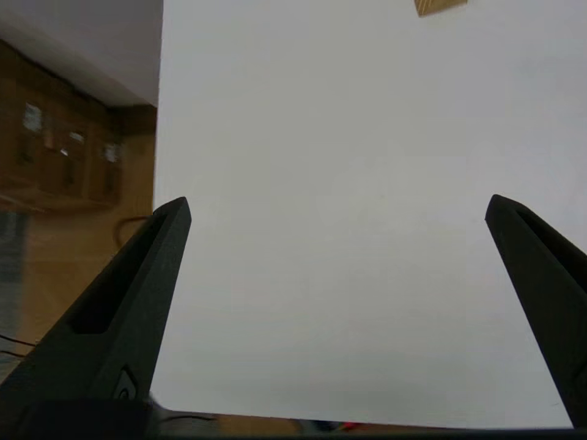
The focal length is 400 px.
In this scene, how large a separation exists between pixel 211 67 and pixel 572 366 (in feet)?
1.329

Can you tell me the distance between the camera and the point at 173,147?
40.8 cm

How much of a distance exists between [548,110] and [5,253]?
164.7 centimetres

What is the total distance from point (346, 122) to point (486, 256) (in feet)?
0.554

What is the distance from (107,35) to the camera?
0.814 metres

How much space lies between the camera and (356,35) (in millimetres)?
372

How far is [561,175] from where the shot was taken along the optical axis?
306 mm

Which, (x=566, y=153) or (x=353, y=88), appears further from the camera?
(x=353, y=88)

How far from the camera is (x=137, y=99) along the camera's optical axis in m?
1.243

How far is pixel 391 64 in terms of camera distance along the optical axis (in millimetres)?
358

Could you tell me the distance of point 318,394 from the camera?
33.4 cm

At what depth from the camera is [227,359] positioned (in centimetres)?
36.1

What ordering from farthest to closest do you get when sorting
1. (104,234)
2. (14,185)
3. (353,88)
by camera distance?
(104,234) → (14,185) → (353,88)

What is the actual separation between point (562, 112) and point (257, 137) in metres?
0.267

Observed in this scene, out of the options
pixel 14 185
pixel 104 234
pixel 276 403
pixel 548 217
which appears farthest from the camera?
pixel 104 234

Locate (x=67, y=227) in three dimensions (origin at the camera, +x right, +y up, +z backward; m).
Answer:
(-0.754, -0.026, -1.357)

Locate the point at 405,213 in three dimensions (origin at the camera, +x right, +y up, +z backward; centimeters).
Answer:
(9.7, 0.6, -33.6)

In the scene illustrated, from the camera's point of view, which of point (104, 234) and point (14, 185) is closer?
point (14, 185)

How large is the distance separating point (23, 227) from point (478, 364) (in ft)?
5.075

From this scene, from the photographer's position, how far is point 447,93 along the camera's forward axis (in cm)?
34.1

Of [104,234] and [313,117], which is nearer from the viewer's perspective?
[313,117]

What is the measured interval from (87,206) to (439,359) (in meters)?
1.237

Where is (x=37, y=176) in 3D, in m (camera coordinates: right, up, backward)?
(-0.627, 0.106, -0.999)
